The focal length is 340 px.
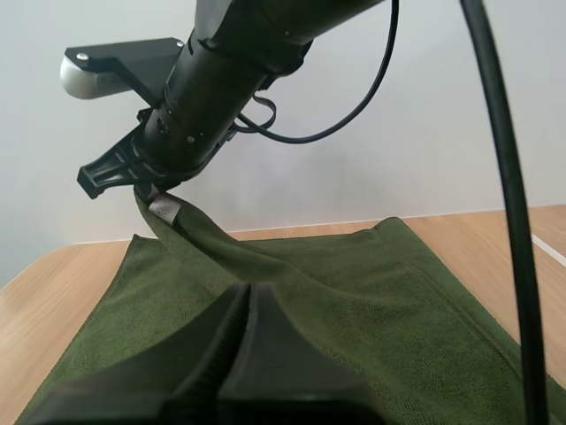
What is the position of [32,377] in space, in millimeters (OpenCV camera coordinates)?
(-223, 144, 295)

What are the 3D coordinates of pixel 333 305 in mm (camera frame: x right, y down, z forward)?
(44, 94, 341)

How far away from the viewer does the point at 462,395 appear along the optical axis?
24.5cm

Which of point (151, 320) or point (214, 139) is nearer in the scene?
point (214, 139)

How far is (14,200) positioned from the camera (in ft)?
1.557

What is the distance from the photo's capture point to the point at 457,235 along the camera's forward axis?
443mm

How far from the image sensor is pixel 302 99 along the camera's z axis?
1.386ft

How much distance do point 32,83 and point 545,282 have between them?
2.015 ft

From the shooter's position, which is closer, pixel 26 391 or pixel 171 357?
pixel 171 357

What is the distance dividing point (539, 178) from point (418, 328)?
1.077 ft

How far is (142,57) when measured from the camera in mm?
263

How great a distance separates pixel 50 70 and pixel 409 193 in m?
0.478

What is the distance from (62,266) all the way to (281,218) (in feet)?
0.997

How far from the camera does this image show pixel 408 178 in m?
0.474

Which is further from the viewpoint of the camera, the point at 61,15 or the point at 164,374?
the point at 61,15

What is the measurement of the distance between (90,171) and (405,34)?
35.9cm

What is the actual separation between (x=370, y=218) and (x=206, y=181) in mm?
240

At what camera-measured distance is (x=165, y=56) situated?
0.910ft

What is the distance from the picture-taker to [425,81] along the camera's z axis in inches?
16.41

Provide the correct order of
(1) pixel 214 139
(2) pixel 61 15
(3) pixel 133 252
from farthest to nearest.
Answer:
1. (3) pixel 133 252
2. (2) pixel 61 15
3. (1) pixel 214 139

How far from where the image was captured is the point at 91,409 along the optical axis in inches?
1.71

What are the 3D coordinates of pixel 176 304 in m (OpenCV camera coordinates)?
(-0.119, 0.098, 0.361)

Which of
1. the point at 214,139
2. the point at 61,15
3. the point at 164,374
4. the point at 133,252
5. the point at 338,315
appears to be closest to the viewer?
the point at 164,374
